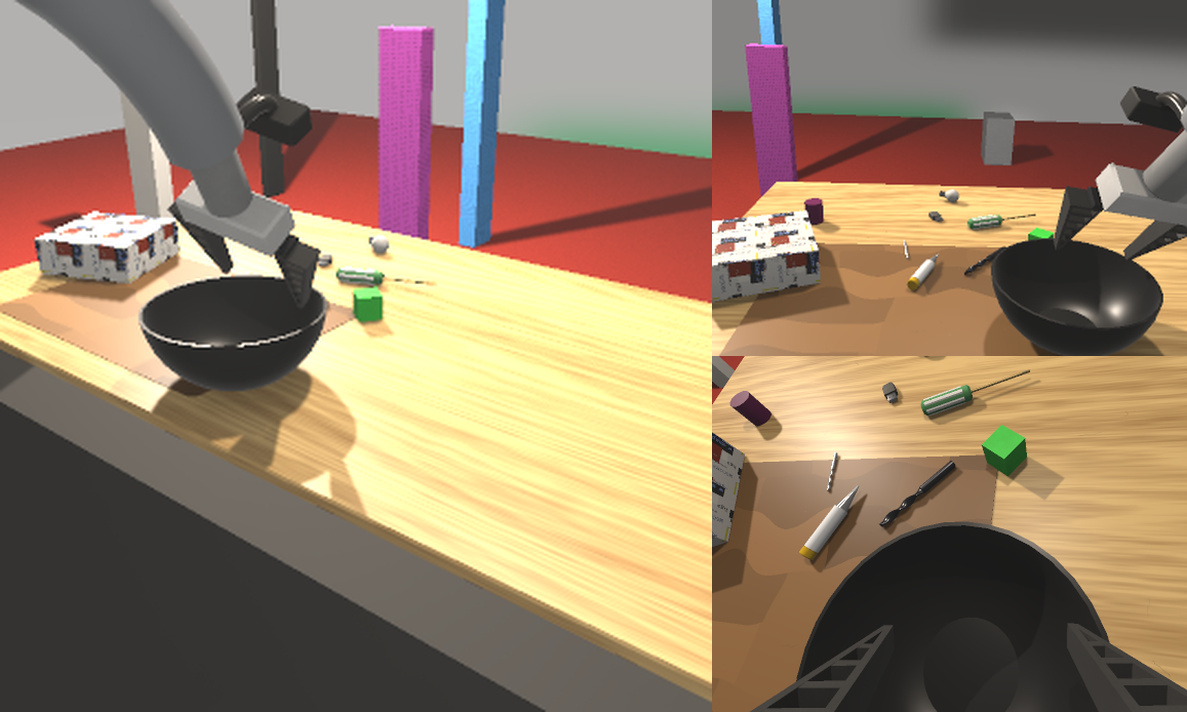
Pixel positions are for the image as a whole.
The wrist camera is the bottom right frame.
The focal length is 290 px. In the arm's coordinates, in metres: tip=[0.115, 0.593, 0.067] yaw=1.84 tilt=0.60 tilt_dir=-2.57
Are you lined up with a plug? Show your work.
Plug: at (890, 392)
Going straight down, the gripper lands at: (1004, 643)
Offset right in the picture ≈ -0.136 m
Offset up in the picture ≈ 0.310 m
Picture right, in the arm's axes = (cos(yaw), sin(yaw)) = (cos(1.84), sin(1.84)) = (-0.266, 0.964)
Picture up, in the arm's axes = (-sin(yaw), cos(yaw)) = (-0.964, -0.266)
Move = offset right · picture right + offset up · picture up = -0.136 · (-0.266, 0.964) + 0.310 · (-0.964, -0.266) = (-0.263, -0.214) m
Goal = tip + move = (0.115, 0.593) + (-0.263, -0.214) = (-0.148, 0.379) m
Distance to move = √((-0.263)² + (-0.214)²) = 0.339 m
Lined up (within 0.02 m)? 0.339 ≥ 0.02, so no
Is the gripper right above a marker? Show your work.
Marker: at (827, 526)
Going straight down, the gripper lands at: (1004, 643)
Offset right in the picture ≈ -0.180 m
Offset up in the picture ≈ 0.116 m
Picture right, in the arm's axes = (cos(yaw), sin(yaw)) = (cos(1.84), sin(1.84)) = (-0.266, 0.964)
Picture up, in the arm's axes = (-sin(yaw), cos(yaw)) = (-0.964, -0.266)
Move = offset right · picture right + offset up · picture up = -0.180 · (-0.266, 0.964) + 0.116 · (-0.964, -0.266) = (-0.064, -0.204) m
Goal = tip + move = (0.115, 0.593) + (-0.064, -0.204) = (0.051, 0.389) m
Distance to move = √((-0.064)² + (-0.204)²) = 0.214 m
Lined up (within 0.02 m)? 0.214 ≥ 0.02, so no
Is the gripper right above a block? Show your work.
Block: at (1004, 449)
Going straight down, the gripper lands at: (1004, 643)
Offset right in the picture ≈ 0.013 m
Offset up in the picture ≈ 0.169 m
Picture right, in the arm's axes = (cos(yaw), sin(yaw)) = (cos(1.84), sin(1.84)) = (-0.266, 0.964)
Picture up, in the arm's axes = (-sin(yaw), cos(yaw)) = (-0.964, -0.266)
Move = offset right · picture right + offset up · picture up = 0.013 · (-0.266, 0.964) + 0.169 · (-0.964, -0.266) = (-0.166, -0.032) m
Goal = tip + move = (0.115, 0.593) + (-0.166, -0.032) = (-0.051, 0.561) m
Distance to move = √((-0.166)² + (-0.032)²) = 0.169 m
Lined up (within 0.02 m)? 0.169 ≥ 0.02, so no
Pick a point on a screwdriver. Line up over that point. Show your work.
Screwdriver: at (955, 397)
Going straight down, the gripper lands at: (1004, 643)
Offset right in the picture ≈ -0.042 m
Offset up in the picture ≈ 0.270 m
Picture right, in the arm's axes = (cos(yaw), sin(yaw)) = (cos(1.84), sin(1.84)) = (-0.266, 0.964)
Picture up, in the arm's axes = (-sin(yaw), cos(yaw)) = (-0.964, -0.266)
Move = offset right · picture right + offset up · picture up = -0.042 · (-0.266, 0.964) + 0.270 · (-0.964, -0.266) = (-0.249, -0.112) m
Goal = tip + move = (0.115, 0.593) + (-0.249, -0.112) = (-0.134, 0.481) m
Distance to move = √((-0.249)² + (-0.112)²) = 0.273 m
Lined up before moving (within 0.02 m)? 0.273 ≥ 0.02, so no
